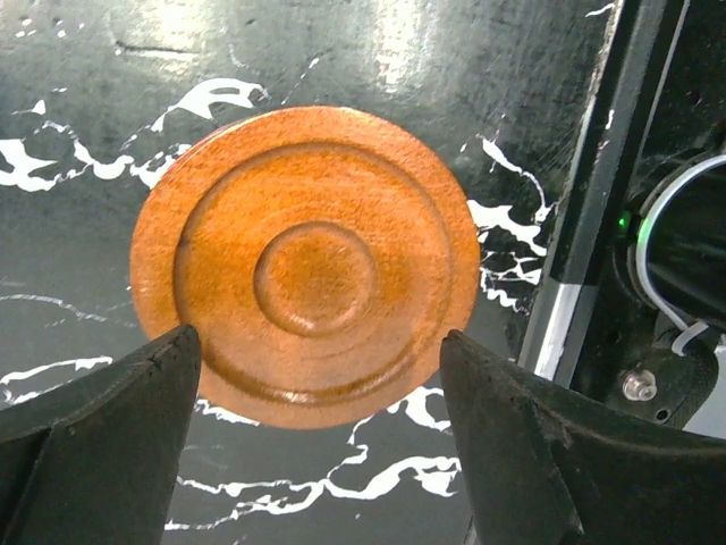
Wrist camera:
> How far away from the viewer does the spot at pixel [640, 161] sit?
203 mm
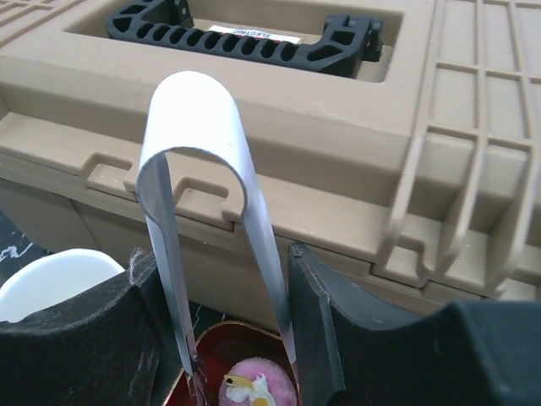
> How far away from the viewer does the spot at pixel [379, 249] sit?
133 mm
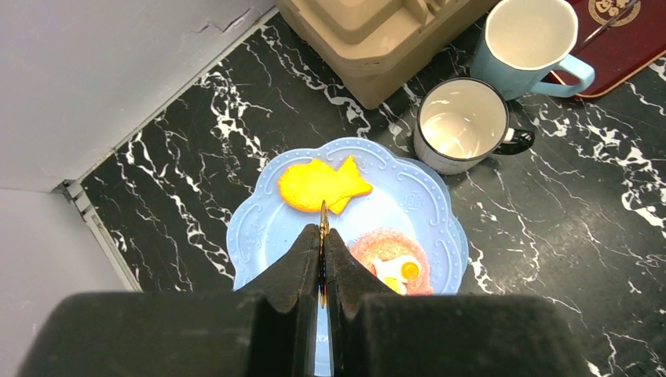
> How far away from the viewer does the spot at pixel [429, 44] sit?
380 mm
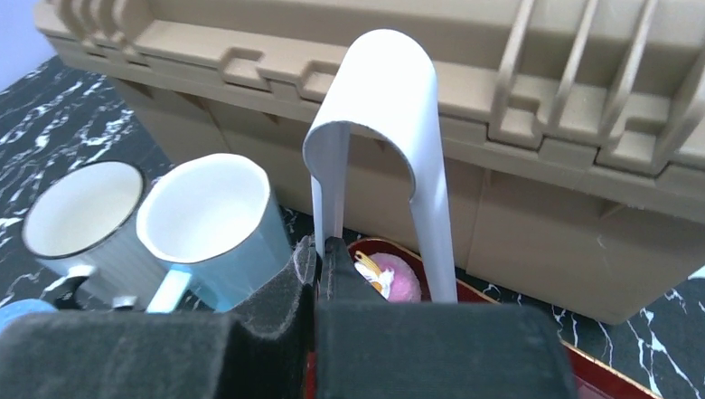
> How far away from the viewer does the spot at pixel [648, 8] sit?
123 mm
